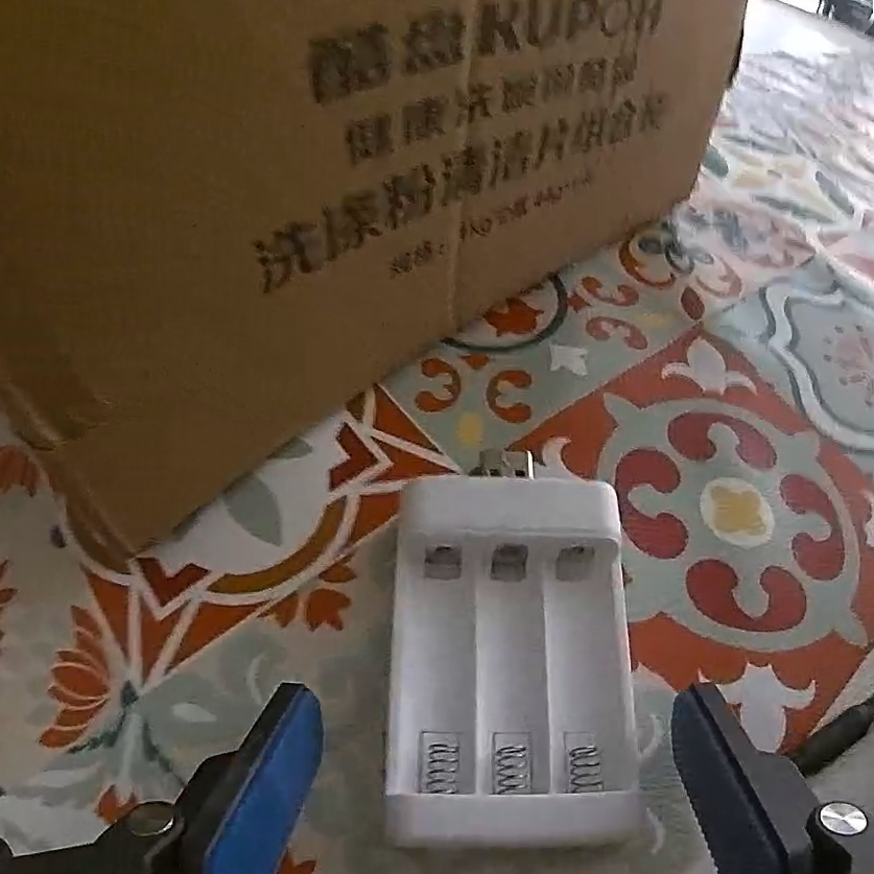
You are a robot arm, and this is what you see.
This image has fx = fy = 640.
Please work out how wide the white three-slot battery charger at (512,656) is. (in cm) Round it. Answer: Best guess: 5 cm.
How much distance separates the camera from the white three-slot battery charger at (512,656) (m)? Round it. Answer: It's 0.13 m away.
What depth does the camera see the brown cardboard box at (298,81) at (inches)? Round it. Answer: Close to 3 in.
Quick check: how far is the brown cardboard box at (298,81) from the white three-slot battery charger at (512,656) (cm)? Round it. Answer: Close to 11 cm.
